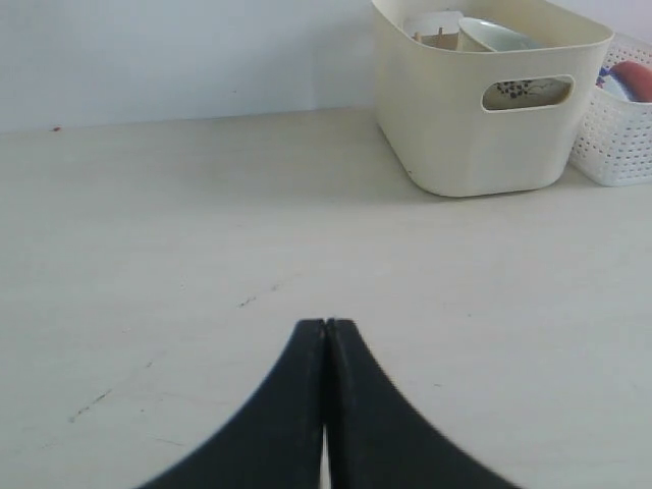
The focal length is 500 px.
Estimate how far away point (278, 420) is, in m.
0.07
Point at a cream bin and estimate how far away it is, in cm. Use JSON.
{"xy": [479, 132], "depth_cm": 44.0}
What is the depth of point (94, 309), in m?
0.38
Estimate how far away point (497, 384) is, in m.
0.31
